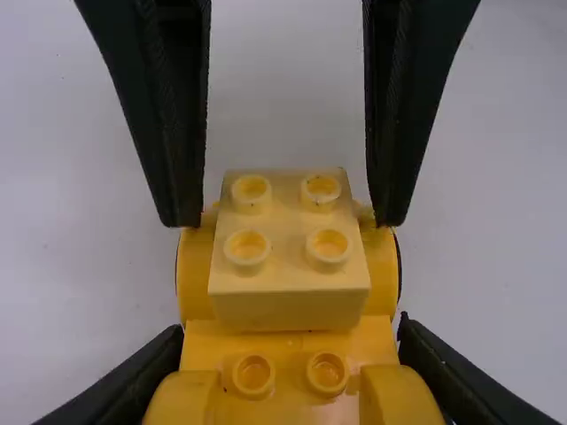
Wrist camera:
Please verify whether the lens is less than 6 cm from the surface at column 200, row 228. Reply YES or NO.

NO

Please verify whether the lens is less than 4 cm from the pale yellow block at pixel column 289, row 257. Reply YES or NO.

NO

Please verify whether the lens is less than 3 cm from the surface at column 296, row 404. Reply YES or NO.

NO

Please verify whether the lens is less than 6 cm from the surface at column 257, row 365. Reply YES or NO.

NO

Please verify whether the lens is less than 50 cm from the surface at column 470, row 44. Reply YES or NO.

YES

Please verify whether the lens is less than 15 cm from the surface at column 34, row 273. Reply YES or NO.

YES

